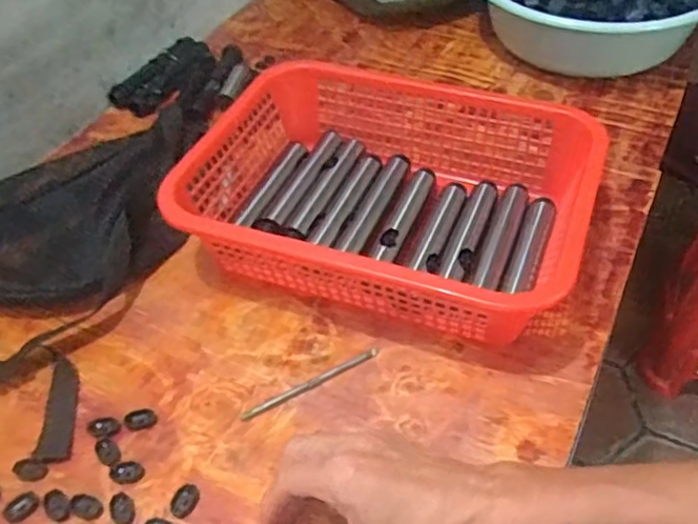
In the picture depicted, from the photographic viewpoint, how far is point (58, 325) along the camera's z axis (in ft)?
1.891

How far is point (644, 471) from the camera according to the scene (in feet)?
1.277

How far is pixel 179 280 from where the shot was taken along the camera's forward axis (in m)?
0.600

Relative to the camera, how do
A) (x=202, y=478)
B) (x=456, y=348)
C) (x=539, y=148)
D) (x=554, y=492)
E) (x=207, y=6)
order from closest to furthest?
(x=554, y=492)
(x=202, y=478)
(x=456, y=348)
(x=539, y=148)
(x=207, y=6)

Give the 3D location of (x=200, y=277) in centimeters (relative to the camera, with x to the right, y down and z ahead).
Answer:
(-13.3, 1.4, 60.2)

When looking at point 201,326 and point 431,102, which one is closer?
point 201,326

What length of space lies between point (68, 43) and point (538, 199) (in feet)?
1.665

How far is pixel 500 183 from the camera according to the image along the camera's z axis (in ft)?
2.151

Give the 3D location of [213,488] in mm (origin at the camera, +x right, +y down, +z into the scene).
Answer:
(-94, 158, 469)

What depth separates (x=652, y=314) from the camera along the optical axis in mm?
1229

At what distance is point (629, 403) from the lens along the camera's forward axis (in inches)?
46.25

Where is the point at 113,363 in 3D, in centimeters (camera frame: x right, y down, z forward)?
(-19.0, 8.2, 54.6)

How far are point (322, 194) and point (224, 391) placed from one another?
0.208m

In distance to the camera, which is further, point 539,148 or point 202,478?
point 539,148

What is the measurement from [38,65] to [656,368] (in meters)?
1.122

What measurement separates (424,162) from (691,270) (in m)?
0.747

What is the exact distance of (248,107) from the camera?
0.651 metres

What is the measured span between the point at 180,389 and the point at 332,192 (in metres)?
0.226

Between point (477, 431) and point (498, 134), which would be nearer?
point (477, 431)

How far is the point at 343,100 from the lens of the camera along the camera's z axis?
2.206 feet

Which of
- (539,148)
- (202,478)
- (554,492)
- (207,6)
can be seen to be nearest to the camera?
(554,492)

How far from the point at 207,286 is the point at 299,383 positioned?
0.441 ft

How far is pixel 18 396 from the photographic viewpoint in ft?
1.759
